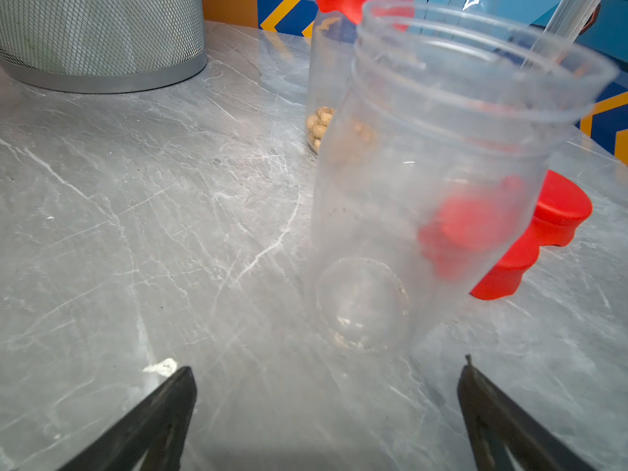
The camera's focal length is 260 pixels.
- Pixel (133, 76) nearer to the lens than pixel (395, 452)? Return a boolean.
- False
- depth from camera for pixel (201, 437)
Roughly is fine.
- About 113 millimeters.
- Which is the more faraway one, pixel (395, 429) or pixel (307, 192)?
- Pixel (307, 192).
